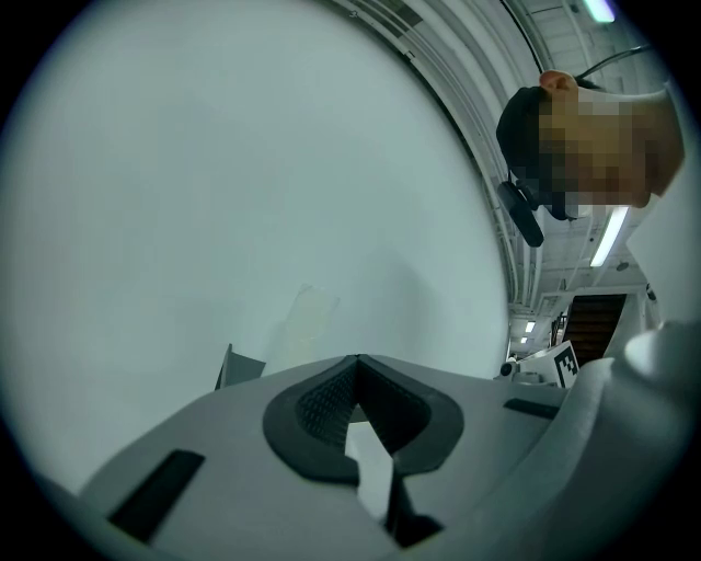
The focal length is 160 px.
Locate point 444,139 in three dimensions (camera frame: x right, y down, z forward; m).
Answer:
(0.473, -0.704, 0.620)

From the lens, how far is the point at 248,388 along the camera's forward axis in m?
0.060

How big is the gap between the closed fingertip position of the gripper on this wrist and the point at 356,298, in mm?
148

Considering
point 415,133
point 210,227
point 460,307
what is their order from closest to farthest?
point 210,227 < point 415,133 < point 460,307

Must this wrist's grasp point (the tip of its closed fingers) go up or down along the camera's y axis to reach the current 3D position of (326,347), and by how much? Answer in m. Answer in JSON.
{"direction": "down", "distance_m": 0.044}

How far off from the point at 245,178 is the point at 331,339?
0.236 meters

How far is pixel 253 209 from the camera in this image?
16.6 centimetres

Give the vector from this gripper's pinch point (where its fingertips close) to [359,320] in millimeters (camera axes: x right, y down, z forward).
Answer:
(7, 13, 149)

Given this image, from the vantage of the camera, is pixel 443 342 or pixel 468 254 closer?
pixel 443 342

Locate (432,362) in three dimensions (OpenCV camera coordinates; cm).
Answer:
(22.9, 23.2, 40.7)

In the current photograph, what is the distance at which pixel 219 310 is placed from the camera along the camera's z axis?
14.5cm

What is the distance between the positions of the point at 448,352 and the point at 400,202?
486 mm

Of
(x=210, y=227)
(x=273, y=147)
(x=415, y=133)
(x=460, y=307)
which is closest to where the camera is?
(x=210, y=227)

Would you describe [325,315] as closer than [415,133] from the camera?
Yes

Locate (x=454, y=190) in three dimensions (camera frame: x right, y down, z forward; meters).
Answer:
(0.438, -0.377, 0.583)

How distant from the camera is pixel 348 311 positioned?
0.247 metres

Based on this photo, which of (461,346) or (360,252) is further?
(461,346)

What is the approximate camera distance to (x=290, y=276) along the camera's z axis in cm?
19.4

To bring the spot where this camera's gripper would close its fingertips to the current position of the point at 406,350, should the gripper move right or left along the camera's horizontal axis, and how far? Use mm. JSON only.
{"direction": "right", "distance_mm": 116}

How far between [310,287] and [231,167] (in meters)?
0.178

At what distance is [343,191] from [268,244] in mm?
144

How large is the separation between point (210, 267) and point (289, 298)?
94mm

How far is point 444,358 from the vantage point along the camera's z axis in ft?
1.499

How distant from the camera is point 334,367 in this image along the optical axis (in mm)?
90

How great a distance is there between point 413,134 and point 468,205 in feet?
1.695

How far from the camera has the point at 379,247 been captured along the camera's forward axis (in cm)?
28.8

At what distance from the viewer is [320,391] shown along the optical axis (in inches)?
2.71
